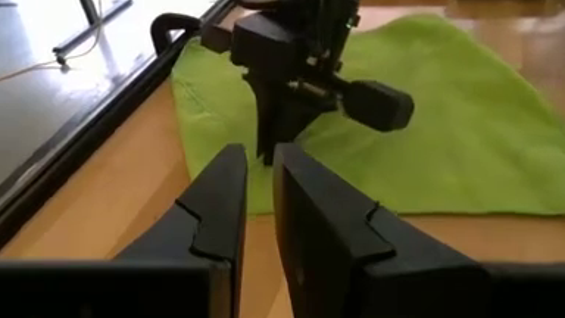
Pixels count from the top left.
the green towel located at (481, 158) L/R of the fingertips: Right
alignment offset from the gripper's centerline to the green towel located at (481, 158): Right: 20 cm and down: 12 cm
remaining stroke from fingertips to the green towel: 24 cm
